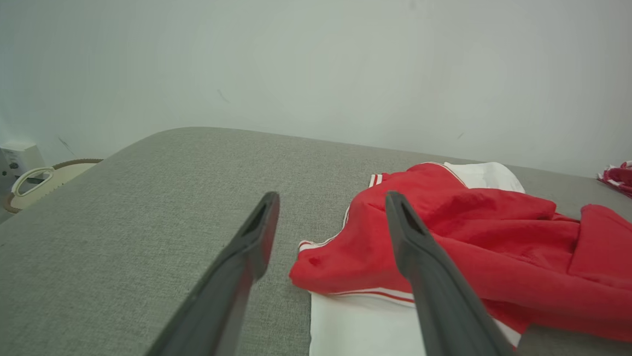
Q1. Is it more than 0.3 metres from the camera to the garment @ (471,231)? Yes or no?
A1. No.

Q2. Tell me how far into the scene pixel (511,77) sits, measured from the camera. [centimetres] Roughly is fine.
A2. About 52 centimetres.

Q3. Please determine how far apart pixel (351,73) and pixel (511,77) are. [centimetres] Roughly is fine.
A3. About 33 centimetres.

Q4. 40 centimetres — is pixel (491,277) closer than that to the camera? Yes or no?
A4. Yes.

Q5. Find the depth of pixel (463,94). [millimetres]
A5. About 549 millimetres.

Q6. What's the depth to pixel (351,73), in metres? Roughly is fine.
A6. About 0.55 metres.

